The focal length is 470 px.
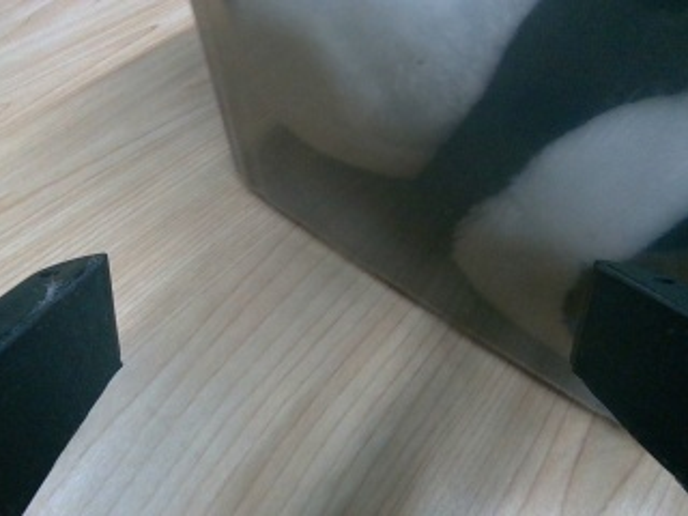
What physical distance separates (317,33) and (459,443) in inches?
4.78

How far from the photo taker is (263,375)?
15.0 cm

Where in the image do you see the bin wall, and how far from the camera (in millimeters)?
[351,216], 162 millimeters

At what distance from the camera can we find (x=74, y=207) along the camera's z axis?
0.592 ft

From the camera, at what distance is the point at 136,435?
136 mm

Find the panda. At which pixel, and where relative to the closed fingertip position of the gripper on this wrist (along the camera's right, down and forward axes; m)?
[362, 74], offset (0.005, -0.047, -0.013)

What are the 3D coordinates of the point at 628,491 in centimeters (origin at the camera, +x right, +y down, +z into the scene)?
(8.3, 6.8, 14.3)

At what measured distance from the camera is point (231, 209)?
18.7 centimetres

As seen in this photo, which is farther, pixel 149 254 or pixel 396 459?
pixel 149 254

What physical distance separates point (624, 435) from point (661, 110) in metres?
0.11

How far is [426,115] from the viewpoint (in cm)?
11.4

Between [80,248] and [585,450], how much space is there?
7.34 inches

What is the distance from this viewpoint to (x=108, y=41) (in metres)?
0.24

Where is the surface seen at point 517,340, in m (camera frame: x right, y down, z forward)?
(0.054, 0.026, 0.151)

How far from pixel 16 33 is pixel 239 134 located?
0.18 meters

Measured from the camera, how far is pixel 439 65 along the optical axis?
10.0 cm

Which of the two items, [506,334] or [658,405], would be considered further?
[506,334]

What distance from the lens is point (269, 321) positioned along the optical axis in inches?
6.35

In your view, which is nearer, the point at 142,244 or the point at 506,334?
the point at 506,334
